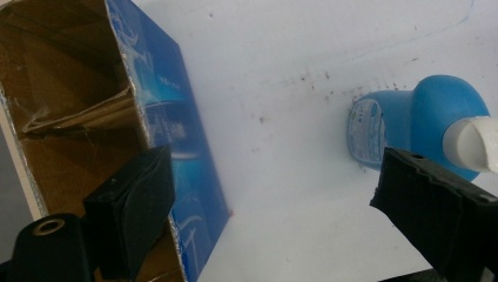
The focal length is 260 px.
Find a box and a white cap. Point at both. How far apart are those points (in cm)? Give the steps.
Box: pixel (130, 96), depth ~ 19.1 cm
White cap: pixel (471, 135), depth ~ 14.6 cm
Offset across the image ~ 21.9 cm
Depth offset = 19.1 - 14.6 = 4.5 cm
Straight-line distance = sqrt(offset across the image**2 + depth offset**2) = sqrt(21.9**2 + 4.5**2) = 22.4 cm
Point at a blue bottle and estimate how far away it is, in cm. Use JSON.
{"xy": [431, 120], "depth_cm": 17.1}
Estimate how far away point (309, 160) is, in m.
0.34
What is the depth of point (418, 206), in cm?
7.7
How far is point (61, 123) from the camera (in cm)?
21.6
